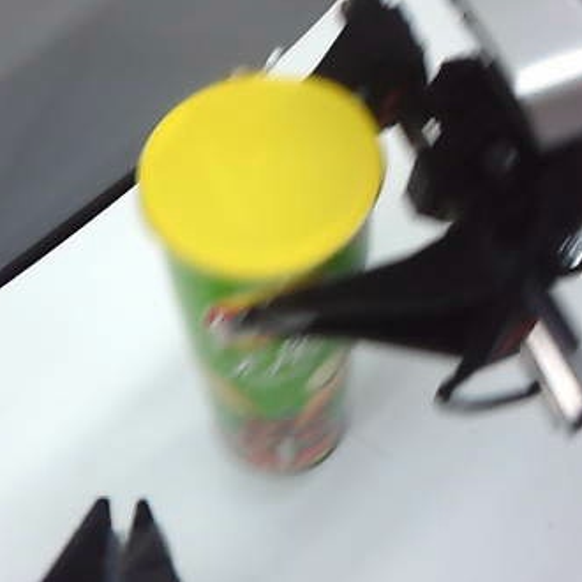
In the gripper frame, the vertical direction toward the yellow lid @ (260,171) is down.
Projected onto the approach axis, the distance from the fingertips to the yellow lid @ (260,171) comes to 6 in.
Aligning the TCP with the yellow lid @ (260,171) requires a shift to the right.
